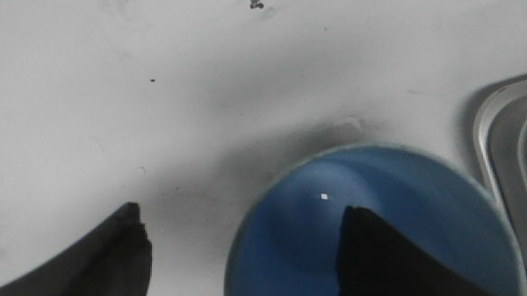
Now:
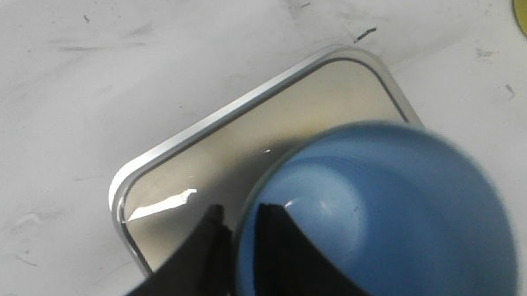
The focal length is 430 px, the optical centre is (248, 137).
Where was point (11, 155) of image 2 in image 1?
[348, 46]
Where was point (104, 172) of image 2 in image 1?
[445, 92]
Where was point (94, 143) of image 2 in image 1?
[442, 56]
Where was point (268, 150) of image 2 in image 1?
out of view
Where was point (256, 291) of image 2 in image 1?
on the gripper
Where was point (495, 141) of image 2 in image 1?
out of view
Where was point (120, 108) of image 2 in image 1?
[482, 22]
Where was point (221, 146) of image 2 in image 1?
out of view
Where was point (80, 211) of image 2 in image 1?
[406, 128]
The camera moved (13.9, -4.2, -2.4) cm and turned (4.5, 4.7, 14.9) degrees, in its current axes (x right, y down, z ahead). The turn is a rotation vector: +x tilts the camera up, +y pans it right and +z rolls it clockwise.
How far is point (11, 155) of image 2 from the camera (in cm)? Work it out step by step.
Same point in image 1: (348, 46)
Lens distortion: small
Corrected for the turn = (348, 46) rotated by (-4.5, -4.7, -14.9) degrees = (289, 64)
Parallax in x = 289 − 11 = 278 px
Pixels from centre = 289 − 248 = 41 px
Depth = (focal length × move right − pixels from centre × move ahead) ÷ parallax = (430 × 13.9 − 41 × (-2.4)) ÷ 278 = (5977 − (-98.4)) ÷ 278 = 6075.4 ÷ 278 = 21.9 cm
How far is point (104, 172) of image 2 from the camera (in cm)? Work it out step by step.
Same point in image 1: (445, 92)
Lens distortion: small
Corrected for the turn = (445, 92) rotated by (-4.5, -4.7, -14.9) degrees = (390, 84)
Parallax in x = 390 − 104 = 286 px
Pixels from centre = 390 − 248 = 142 px
Depth = (focal length × move right − pixels from centre × move ahead) ÷ parallax = (430 × 13.9 − 142 × (-2.4)) ÷ 286 = (5977 − (-340.8)) ÷ 286 = 6317.8 ÷ 286 = 22.1 cm
